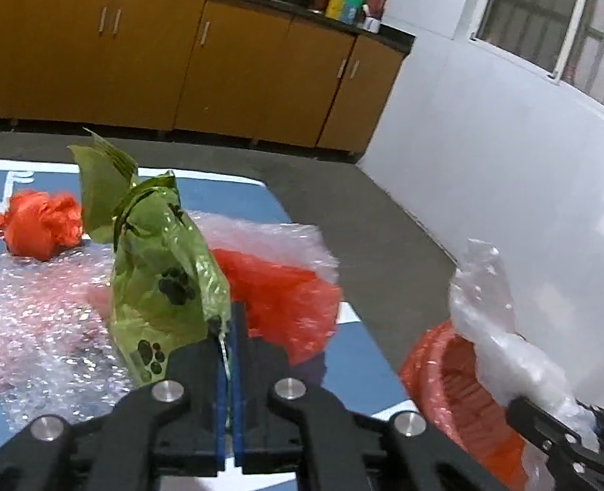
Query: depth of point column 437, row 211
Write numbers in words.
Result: One hundred eighty-five centimetres
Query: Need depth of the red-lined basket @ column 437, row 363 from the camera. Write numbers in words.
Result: Thirty-nine centimetres
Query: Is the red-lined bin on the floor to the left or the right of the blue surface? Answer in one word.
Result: Right
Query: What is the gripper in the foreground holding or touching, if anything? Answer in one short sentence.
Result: It is holding a green plastic bag with dark paw prints on it.
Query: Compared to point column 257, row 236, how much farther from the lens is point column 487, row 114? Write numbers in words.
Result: One hundred thirty-two centimetres
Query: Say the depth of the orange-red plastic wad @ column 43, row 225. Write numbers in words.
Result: Twenty-seven centimetres
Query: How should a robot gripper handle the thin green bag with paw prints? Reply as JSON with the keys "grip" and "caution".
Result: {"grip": "pinch a gathered fold of the bag between the fingertips", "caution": "move slowly and avoid pulling hard, since thin plastic can tear or snag"}
